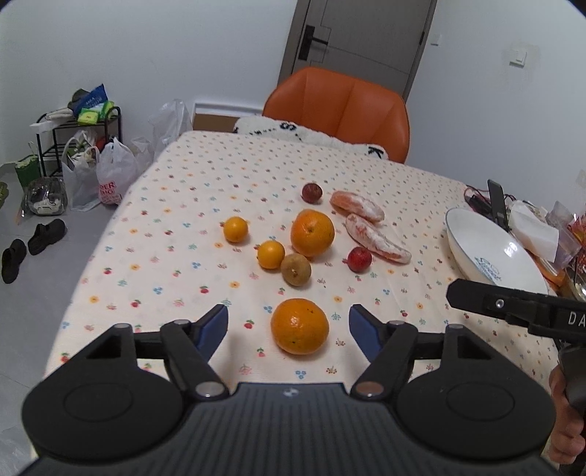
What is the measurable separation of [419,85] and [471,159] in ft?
2.371

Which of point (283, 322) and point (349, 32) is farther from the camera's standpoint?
point (349, 32)

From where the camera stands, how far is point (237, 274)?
230mm

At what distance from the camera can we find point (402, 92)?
5.150ft

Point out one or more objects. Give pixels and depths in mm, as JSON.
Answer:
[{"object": "plate", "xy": [491, 249], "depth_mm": 358}, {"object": "orange chair", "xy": [337, 110], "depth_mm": 826}, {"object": "brownish fruit", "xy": [296, 269], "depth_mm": 222}, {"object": "large orange", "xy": [299, 327], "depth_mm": 170}, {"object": "flowered tablecloth", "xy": [183, 227], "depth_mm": 260}]

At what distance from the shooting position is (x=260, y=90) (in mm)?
1499

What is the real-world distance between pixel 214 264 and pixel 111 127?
5.637ft

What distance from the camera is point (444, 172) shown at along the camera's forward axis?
1298mm

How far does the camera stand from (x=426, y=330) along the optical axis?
0.733 ft

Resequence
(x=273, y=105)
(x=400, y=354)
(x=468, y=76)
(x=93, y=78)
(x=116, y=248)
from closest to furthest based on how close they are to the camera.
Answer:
1. (x=400, y=354)
2. (x=116, y=248)
3. (x=273, y=105)
4. (x=468, y=76)
5. (x=93, y=78)

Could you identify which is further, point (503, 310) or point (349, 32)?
point (349, 32)

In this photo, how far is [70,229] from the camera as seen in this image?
3.745ft

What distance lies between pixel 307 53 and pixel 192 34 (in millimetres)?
709

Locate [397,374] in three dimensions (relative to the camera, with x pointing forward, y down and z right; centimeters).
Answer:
(6.6, 3.6, 3.0)

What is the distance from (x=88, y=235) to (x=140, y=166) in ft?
1.596

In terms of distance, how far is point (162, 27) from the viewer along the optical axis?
109.4 centimetres

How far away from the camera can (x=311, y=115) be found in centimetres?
83.3

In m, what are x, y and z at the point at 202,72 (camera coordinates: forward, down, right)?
(1.353, -1.043, -0.531)
